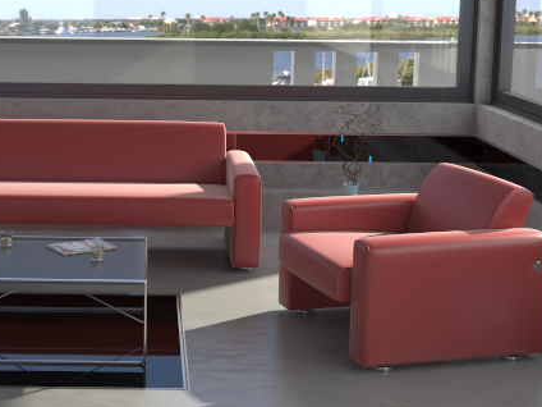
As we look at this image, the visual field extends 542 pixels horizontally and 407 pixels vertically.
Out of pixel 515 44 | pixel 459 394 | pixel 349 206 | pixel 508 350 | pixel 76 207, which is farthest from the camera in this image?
pixel 515 44

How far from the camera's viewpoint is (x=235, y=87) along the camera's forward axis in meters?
9.03

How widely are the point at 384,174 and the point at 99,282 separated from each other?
4.02 meters

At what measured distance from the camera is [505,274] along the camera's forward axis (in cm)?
590

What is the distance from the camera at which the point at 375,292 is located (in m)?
5.66

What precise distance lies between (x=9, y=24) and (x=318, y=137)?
262 cm

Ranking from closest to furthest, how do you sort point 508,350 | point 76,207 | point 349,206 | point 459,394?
point 459,394 → point 508,350 → point 349,206 → point 76,207

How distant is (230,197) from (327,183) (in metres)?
1.87

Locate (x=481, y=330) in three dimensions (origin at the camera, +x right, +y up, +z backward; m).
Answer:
(1.05, -0.64, -5.92)

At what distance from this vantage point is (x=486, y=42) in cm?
907

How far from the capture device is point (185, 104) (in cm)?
892

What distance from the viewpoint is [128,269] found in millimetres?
5912

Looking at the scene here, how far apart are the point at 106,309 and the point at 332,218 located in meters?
1.42

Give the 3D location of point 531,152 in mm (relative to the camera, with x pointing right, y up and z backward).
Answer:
(1740, 347, -7881)

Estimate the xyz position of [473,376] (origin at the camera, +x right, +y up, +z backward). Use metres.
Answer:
(0.99, -0.85, -5.80)

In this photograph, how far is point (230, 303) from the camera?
686cm

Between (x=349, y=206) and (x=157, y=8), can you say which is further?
(x=157, y=8)

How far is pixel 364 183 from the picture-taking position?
920 cm

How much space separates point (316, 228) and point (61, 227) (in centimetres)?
281

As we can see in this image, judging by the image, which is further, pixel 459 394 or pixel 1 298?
pixel 1 298

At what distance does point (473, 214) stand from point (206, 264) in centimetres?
221

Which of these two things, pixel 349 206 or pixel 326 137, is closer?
pixel 349 206

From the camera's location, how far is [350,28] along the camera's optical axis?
9.09 m
